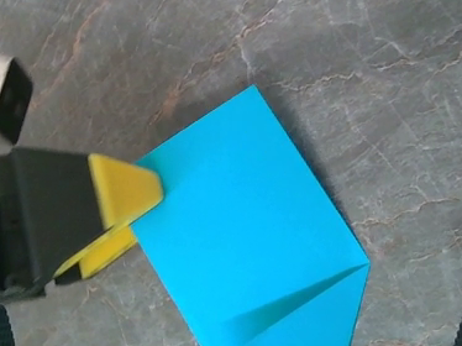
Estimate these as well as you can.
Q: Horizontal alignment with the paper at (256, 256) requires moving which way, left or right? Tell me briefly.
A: For the paper at (256, 256), it's right.
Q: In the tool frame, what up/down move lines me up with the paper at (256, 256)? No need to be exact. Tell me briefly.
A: Move the gripper 3 inches down.
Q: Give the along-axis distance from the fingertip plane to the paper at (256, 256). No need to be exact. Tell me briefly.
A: 5 inches from the fingertips.
